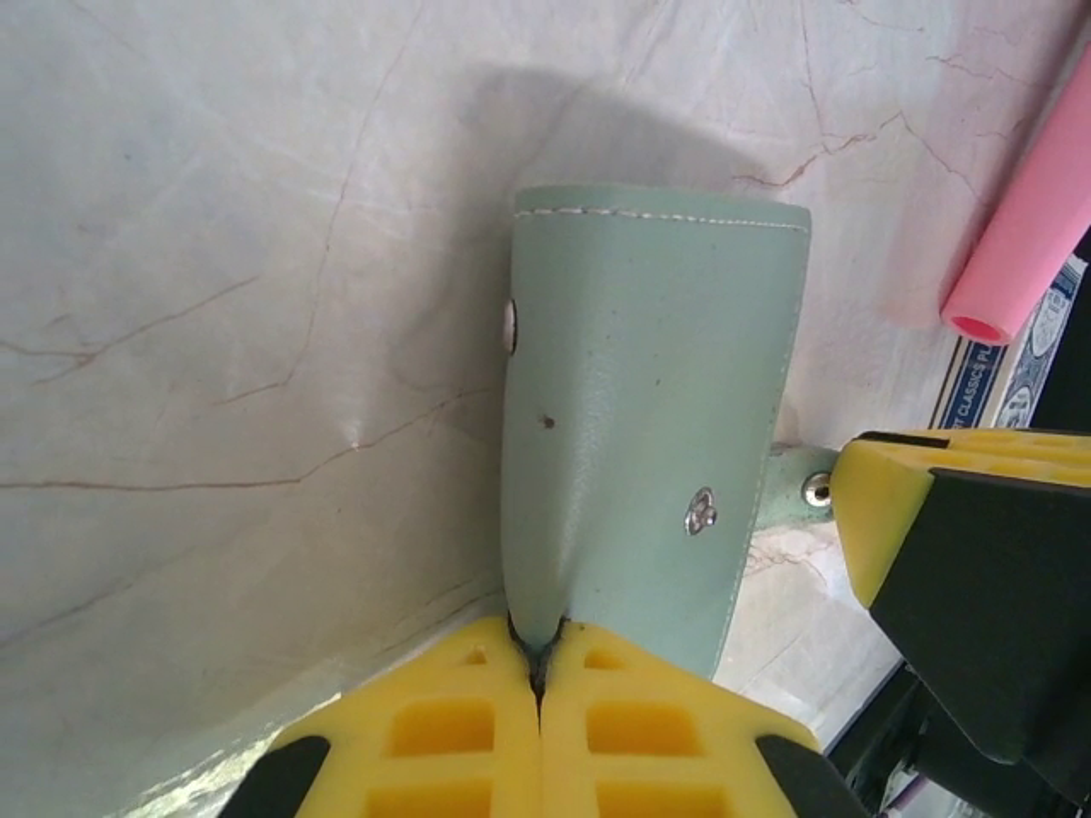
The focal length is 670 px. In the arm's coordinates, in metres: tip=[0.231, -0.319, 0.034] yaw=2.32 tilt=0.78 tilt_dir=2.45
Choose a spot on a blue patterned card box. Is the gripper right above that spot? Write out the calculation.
Blue patterned card box: pixel (1003, 379)
Going straight down, the gripper lands at: (464, 610)
Error right in the image: about 0.217 m
Error up in the image: about -0.007 m, after correcting for the viewing angle (in raw pixels, the point is above the landing spot)
Image right, in the arm's axes = (cos(yaw), sin(yaw)) = (cos(2.32), sin(2.32)) = (-0.681, 0.732)
Image up, in the arm's axes = (-sin(yaw), cos(yaw)) = (-0.732, -0.681)
Move = error right * image right + error up * image up = 0.217 * (-0.681, 0.732) + (-0.007) * (-0.732, -0.681) = (-0.143, 0.164) m
Target = tip + move = (0.231, -0.319) + (-0.143, 0.164) = (0.088, -0.155) m
Distance to move = sqrt((-0.143)^2 + 0.164^2) = 0.218 m
Lined up (within 0.02 m)? 0.218 >= 0.02, so no
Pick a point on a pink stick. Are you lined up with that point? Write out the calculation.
Pink stick: pixel (1023, 222)
Going straight down, the gripper lands at: (464, 610)
Error right in the image: about 0.206 m
Error up in the image: about 0.046 m
Image right, in the arm's axes = (cos(yaw), sin(yaw)) = (cos(2.32), sin(2.32)) = (-0.681, 0.732)
Image up, in the arm's axes = (-sin(yaw), cos(yaw)) = (-0.732, -0.681)
Move = error right * image right + error up * image up = 0.206 * (-0.681, 0.732) + 0.046 * (-0.732, -0.681) = (-0.174, 0.119) m
Target = tip + move = (0.231, -0.319) + (-0.174, 0.119) = (0.057, -0.200) m
Distance to move = sqrt((-0.174)^2 + 0.119^2) = 0.211 m
Lined up (within 0.02 m)? 0.211 >= 0.02, so no
